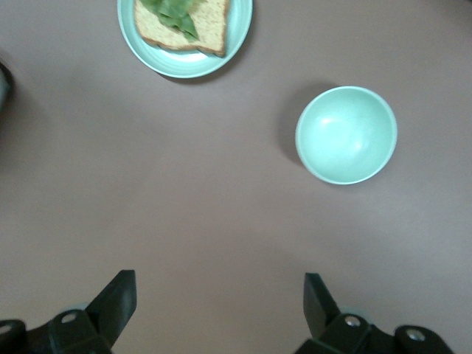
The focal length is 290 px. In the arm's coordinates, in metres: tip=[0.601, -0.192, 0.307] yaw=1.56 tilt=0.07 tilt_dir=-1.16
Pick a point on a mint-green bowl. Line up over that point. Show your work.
Mint-green bowl: at (346, 127)
Spot straight below the gripper: (245, 195)
Gap right in the image ≈ 0.160 m
Gap up in the image ≈ 0.107 m
Image right, in the arm's axes = (cos(yaw), sin(yaw)) = (cos(1.56), sin(1.56)) = (0.011, 1.000)
Image up, in the arm's axes = (-sin(yaw), cos(yaw)) = (-1.000, 0.011)
Move = gap right × image right + gap up × image up = 0.160 × (0.011, 1.000) + 0.107 × (-1.000, 0.011) = (-0.105, 0.161) m
New position = tip + move = (0.601, -0.192) + (-0.105, 0.161) = (0.496, -0.031) m
Distance to move = √((-0.105)² + 0.161²) = 0.192 m
Lined up already (within 0.02 m)? 0.192 ≥ 0.02, so no
